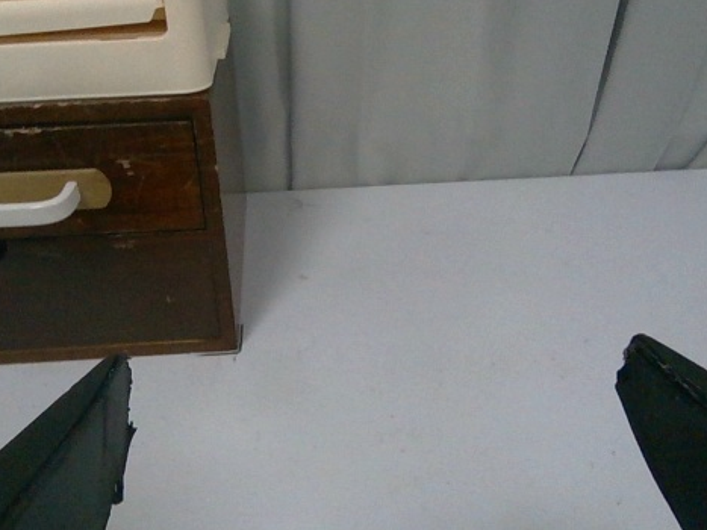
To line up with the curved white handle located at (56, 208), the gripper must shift left.
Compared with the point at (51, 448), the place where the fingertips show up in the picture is higher.
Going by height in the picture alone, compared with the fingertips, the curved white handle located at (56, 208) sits higher.
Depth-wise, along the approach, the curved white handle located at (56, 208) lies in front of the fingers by 25.7 cm.
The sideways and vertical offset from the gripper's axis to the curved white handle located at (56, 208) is 16.4 cm to the left and 11.3 cm down.
